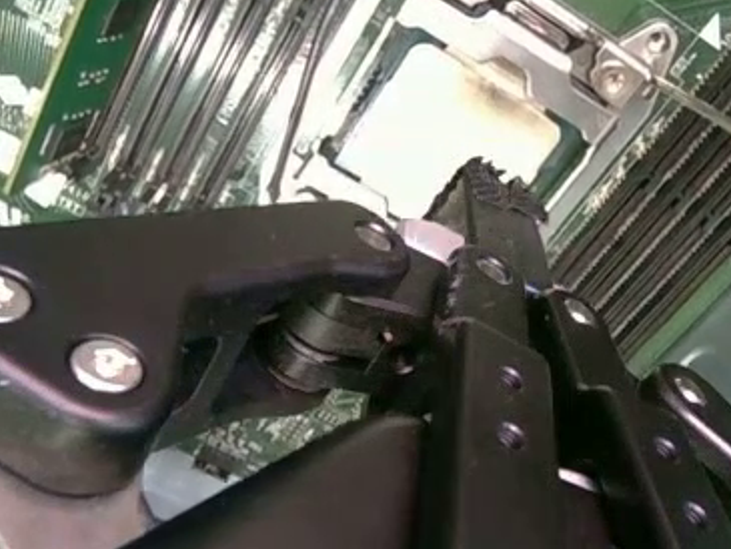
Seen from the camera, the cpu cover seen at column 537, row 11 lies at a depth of 17.6 centimeters.
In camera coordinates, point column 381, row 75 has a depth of 18.9 centimeters.
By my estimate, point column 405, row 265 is 11.3 centimeters from the camera.
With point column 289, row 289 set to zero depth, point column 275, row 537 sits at -3.1 centimeters.
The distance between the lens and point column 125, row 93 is 19.9 centimeters.
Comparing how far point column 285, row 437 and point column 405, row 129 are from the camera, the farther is point column 285, row 437.
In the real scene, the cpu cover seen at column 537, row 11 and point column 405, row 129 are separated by 4.2 centimeters, point to point.
